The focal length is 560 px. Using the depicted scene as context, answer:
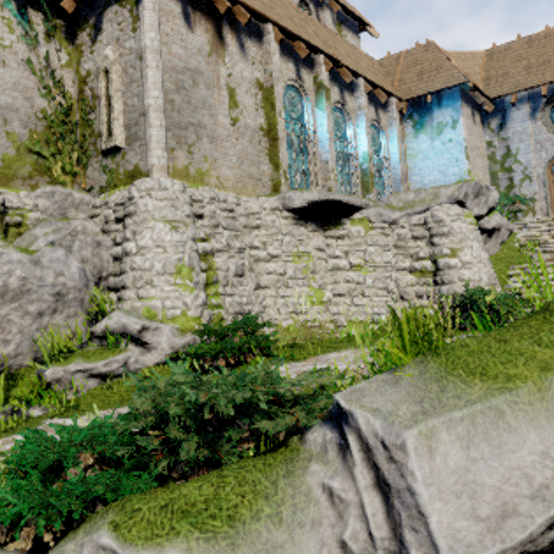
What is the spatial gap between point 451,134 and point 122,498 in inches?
906

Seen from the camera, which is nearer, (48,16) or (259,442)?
(259,442)

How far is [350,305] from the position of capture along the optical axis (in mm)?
16253

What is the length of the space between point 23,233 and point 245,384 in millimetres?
9744

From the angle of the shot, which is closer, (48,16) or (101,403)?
(101,403)

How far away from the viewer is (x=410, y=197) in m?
17.1

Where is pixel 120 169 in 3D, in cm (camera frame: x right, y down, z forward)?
(-406, -279, 1458)

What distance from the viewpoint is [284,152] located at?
57.8 ft

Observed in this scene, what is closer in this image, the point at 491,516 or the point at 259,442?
the point at 491,516

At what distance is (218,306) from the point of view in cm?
1366

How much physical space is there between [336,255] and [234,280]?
3.65 meters

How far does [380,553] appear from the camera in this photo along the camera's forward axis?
14.5 feet

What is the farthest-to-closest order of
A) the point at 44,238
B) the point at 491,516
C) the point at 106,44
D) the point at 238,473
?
the point at 106,44
the point at 44,238
the point at 238,473
the point at 491,516

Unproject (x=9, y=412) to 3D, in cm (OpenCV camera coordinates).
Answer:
(-456, 231, 966)

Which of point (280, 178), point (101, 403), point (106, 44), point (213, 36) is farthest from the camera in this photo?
point (280, 178)

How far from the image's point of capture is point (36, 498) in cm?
514

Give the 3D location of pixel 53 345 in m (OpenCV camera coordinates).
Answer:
(-4.52, 1.38, 11.44)

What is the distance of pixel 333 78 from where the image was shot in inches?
847

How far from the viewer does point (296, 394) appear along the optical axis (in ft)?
22.6

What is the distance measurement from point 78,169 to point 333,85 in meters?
10.7

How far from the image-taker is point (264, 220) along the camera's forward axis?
16.0 metres

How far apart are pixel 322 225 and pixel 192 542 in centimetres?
1303

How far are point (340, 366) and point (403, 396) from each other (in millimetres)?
4203
